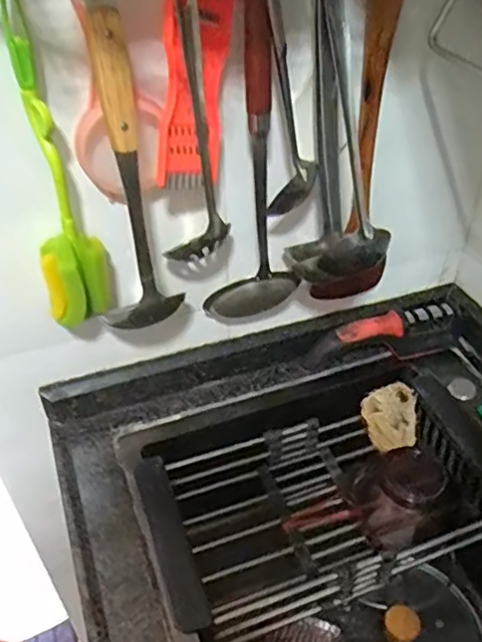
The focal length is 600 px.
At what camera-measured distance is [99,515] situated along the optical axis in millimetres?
629

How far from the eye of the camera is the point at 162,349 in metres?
0.717

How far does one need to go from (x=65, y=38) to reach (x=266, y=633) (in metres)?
0.596

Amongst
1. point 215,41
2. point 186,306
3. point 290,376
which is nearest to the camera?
point 215,41

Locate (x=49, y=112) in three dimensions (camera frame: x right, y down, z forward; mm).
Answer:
(-146, -159, 471)

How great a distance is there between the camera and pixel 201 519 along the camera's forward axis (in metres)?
0.703

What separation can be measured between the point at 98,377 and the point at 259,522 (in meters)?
0.253

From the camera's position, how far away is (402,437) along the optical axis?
26.78 inches

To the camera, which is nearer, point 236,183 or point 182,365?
point 236,183

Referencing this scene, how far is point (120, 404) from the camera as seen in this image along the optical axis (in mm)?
724

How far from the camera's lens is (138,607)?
1.773 feet

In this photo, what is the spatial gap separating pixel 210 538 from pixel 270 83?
48.5cm

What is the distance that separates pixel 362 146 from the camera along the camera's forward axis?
59.9cm

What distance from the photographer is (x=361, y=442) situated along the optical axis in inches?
29.96

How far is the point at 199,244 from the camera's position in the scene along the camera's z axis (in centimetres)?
55.9

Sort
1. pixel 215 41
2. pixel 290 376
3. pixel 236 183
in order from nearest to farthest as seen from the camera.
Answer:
pixel 215 41
pixel 236 183
pixel 290 376

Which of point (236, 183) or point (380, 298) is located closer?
point (236, 183)

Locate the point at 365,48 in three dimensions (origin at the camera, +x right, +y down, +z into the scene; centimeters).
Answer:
(11.3, -24.5, 54.3)

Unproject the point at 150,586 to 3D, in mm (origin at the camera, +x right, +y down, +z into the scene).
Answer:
(-84, 247, 554)

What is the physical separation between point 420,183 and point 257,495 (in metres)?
0.420

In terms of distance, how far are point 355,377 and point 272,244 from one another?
0.707ft

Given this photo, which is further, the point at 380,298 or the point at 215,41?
the point at 380,298

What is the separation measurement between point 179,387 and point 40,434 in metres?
0.179
